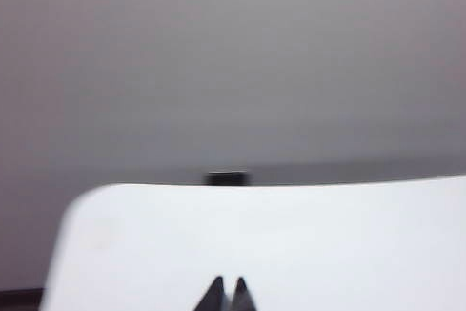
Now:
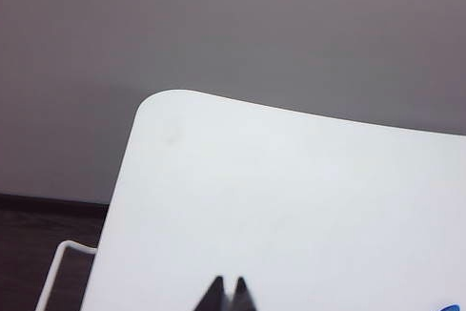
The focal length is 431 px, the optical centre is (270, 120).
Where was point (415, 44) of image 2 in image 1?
[365, 84]
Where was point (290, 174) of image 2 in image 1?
[240, 257]
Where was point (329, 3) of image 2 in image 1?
[275, 60]
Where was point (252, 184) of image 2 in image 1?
[202, 277]
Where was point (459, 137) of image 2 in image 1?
[407, 184]
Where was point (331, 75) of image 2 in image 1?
[291, 124]
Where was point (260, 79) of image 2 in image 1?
[223, 138]
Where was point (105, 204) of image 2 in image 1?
hidden
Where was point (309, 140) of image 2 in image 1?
[259, 216]
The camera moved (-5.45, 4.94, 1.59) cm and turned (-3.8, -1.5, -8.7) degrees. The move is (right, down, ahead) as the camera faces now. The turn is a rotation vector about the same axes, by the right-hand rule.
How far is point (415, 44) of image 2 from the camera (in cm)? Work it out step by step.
Match in image 1: (365, 84)
Lens distortion: small
Without the rotation = (365, 84) rotated by (3.8, 1.5, 8.7) degrees = (384, 71)
Disparity in x = 384 − 415 = -31 px
Pixels from centre = 384 − 270 = 114 px
Depth = (focal length × move right − pixels from centre × move ahead) ÷ disparity = (431 × (-5.45) − 114 × 1.59) ÷ (-31) = (-2348.95 − 181.26) ÷ (-31) = -2530.21 ÷ (-31) = 81.6 cm
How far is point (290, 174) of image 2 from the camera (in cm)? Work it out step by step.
Match in image 1: (240, 257)
Lens distortion: small
Without the rotation = (240, 257) rotated by (3.8, 1.5, 8.7) degrees = (234, 221)
Disparity in x = 234 − 290 = -56 px
Pixels from centre = 234 − 270 = -36 px
Depth = (focal length × move right − pixels from centre × move ahead) ÷ disparity = (431 × (-5.45) − (-36) × 1.59) ÷ (-56) = (-2348.95 − (-57.24)) ÷ (-56) = -2291.71 ÷ (-56) = 40.9 cm
